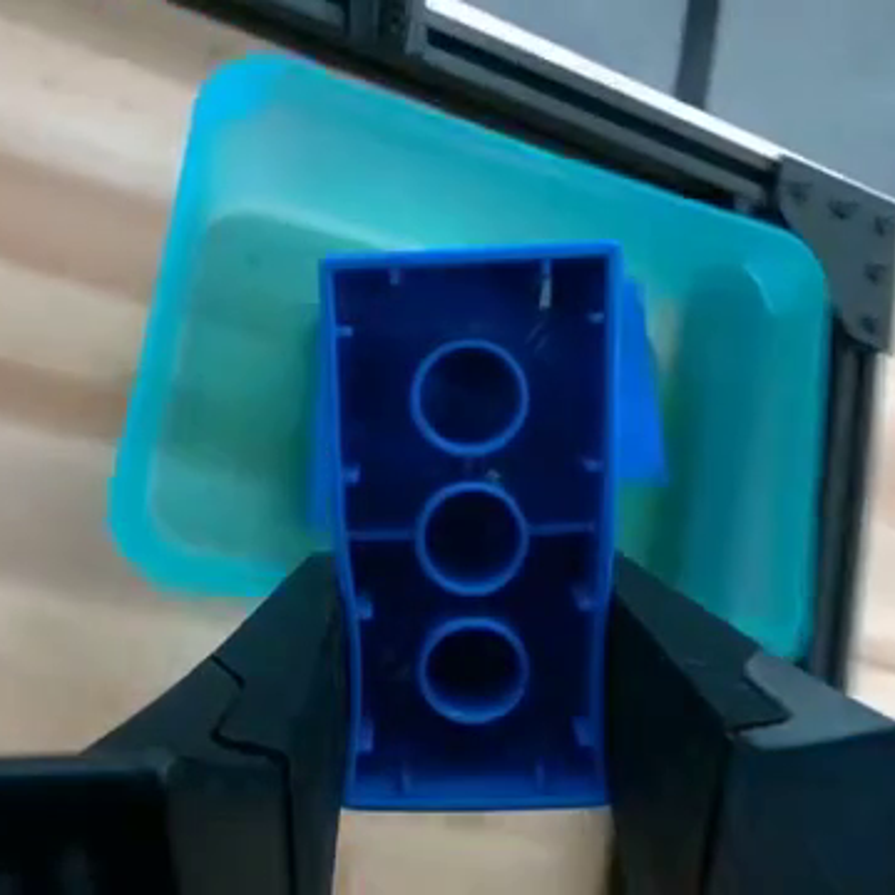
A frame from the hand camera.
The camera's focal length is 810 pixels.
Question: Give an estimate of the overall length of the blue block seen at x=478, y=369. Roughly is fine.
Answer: About 62 millimetres.

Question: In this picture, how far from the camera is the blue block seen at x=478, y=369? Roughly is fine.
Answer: Maybe 88 millimetres.

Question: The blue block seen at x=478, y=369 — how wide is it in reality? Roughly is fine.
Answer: I'd put it at 30 millimetres.

